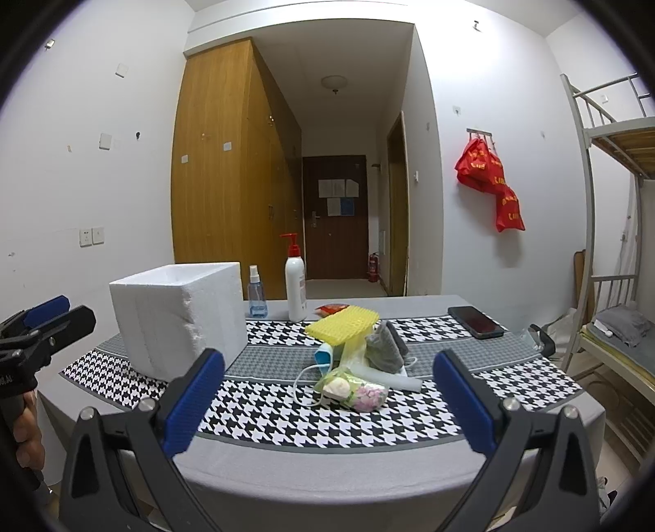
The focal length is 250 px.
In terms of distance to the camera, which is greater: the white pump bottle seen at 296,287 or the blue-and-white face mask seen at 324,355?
the white pump bottle
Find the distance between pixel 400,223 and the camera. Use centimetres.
285.6 cm
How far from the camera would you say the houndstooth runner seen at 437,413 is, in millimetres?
257 mm
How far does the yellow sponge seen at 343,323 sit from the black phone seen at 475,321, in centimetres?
31.9 cm
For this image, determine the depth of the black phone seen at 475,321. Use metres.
0.480 m
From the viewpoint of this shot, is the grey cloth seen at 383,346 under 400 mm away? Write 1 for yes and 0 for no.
1
